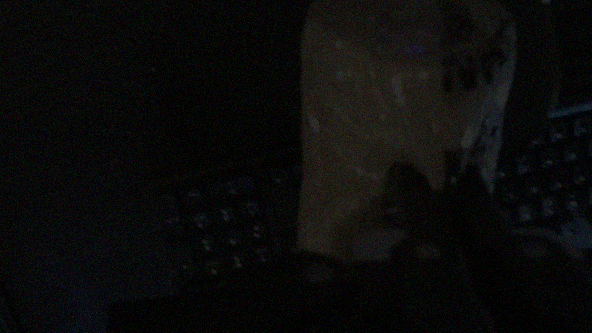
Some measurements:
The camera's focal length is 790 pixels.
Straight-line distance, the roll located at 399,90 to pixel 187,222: 42.1 cm.
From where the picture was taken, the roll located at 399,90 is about 16.0 cm away.
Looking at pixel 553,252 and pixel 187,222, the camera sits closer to pixel 553,252.
